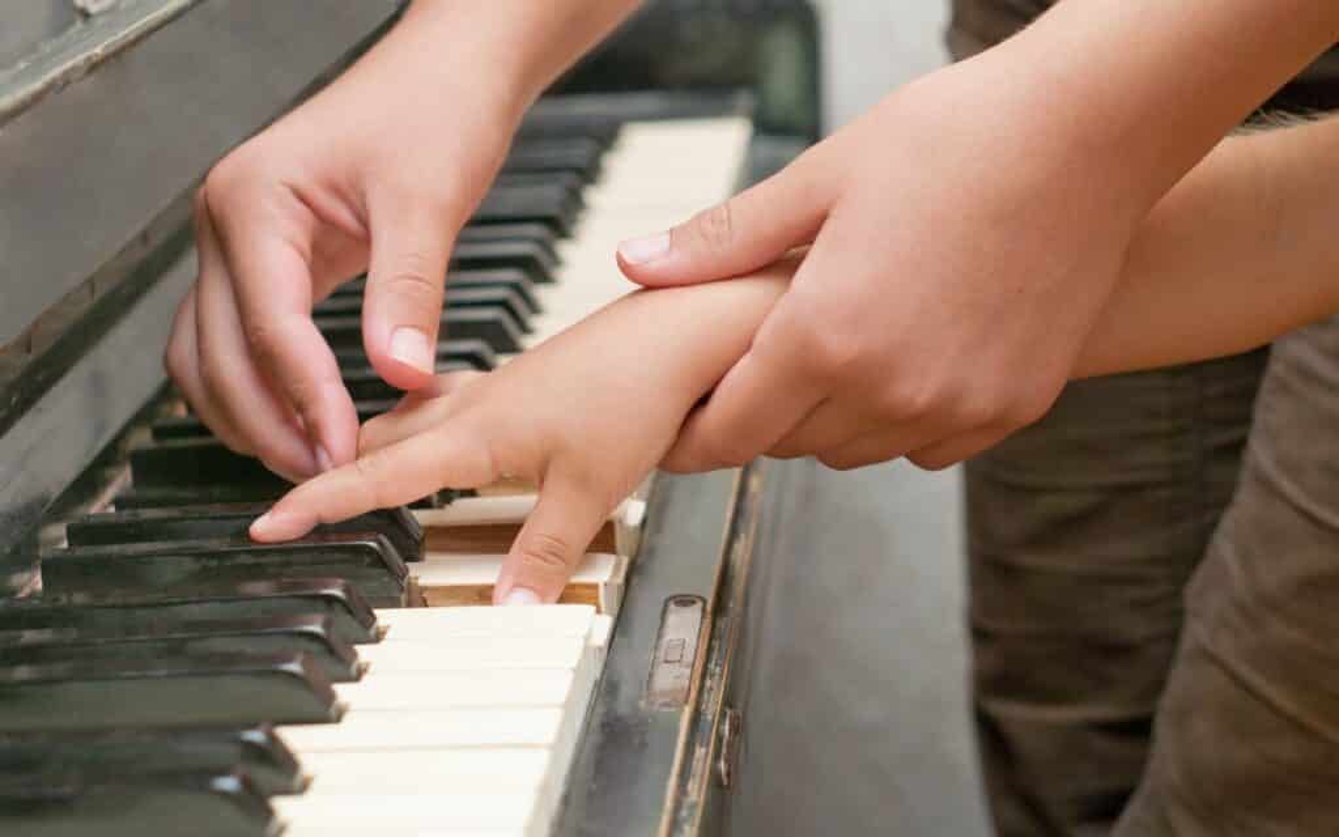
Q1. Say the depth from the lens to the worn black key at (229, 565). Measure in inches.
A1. 19.4in

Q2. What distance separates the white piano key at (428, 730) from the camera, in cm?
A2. 44.1cm

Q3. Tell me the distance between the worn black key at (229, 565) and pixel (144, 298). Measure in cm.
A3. 13.1cm

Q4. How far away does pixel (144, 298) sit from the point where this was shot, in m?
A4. 0.599m

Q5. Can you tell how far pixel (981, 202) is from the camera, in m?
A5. 0.470m

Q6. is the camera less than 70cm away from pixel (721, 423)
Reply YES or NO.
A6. YES

